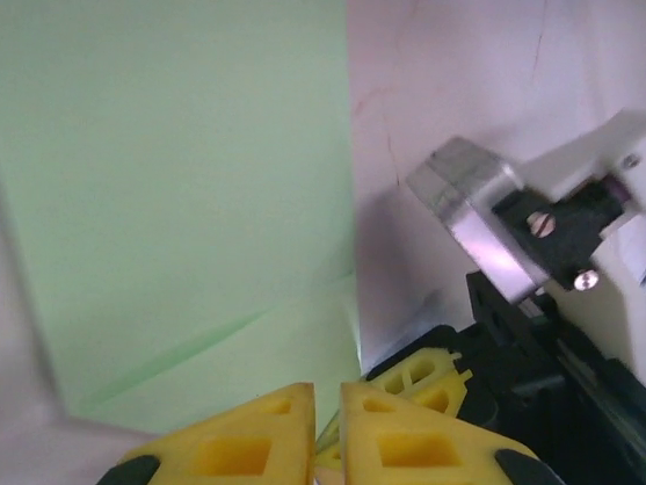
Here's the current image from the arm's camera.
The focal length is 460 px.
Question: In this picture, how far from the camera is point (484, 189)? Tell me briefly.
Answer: Maybe 11.4 centimeters.

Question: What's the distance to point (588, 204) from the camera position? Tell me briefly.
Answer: Depth: 11.0 centimeters.

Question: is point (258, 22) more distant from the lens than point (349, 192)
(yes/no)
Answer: no

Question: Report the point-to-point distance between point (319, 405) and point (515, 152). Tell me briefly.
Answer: Around 16.7 centimeters.

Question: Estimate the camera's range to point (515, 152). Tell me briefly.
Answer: Maybe 24.1 centimeters.

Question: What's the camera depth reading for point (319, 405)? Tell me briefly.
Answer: 16.5 centimeters.

